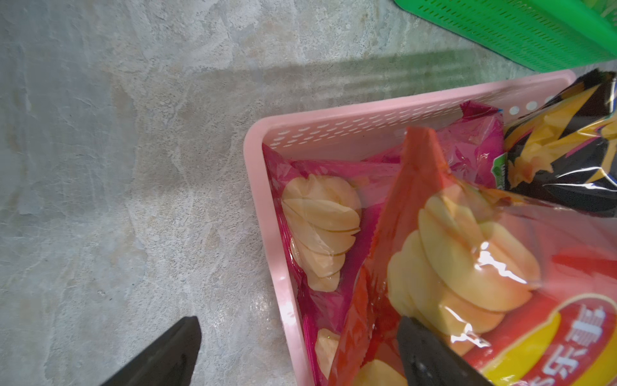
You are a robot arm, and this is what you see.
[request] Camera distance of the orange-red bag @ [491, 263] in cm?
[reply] Roughly 7.6 centimeters from the viewpoint.
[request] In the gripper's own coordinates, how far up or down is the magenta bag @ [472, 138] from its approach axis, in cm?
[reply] The up/down move of the end effector in its own frame that lines it up with the magenta bag @ [472, 138] is 5.1 centimeters up.
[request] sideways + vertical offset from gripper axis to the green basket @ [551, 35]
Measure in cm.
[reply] Needs 27.3 centimeters to the right and 13.3 centimeters up to point at the green basket @ [551, 35].
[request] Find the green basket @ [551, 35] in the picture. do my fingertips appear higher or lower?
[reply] The fingertips are lower in the picture.
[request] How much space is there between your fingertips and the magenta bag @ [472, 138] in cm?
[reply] It's 19.0 centimeters.
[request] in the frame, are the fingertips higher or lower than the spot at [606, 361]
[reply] The fingertips are higher in the frame.
